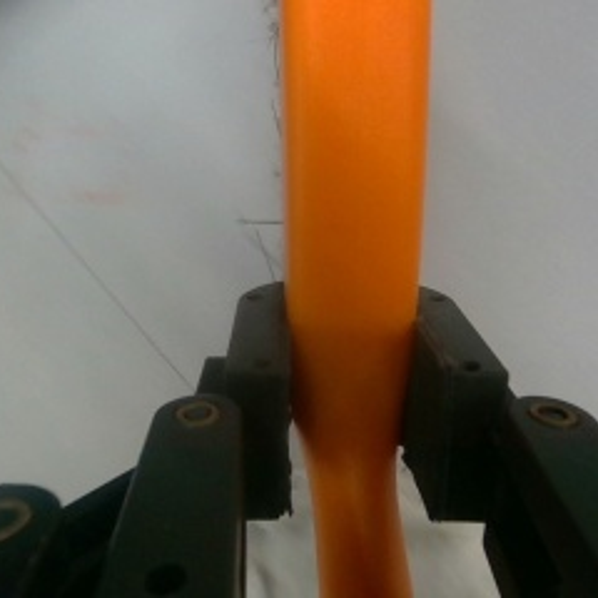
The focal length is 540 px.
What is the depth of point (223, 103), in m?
0.167
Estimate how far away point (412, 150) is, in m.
0.082
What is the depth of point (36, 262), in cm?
18.3
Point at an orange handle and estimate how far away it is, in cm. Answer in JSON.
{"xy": [355, 41], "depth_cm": 7.6}
